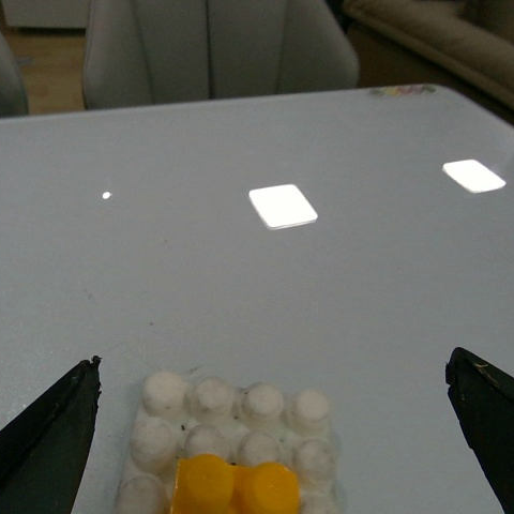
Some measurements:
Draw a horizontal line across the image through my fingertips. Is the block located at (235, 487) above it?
No
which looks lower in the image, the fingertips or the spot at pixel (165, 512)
The spot at pixel (165, 512)
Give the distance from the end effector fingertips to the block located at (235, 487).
Roughly 129 millimeters
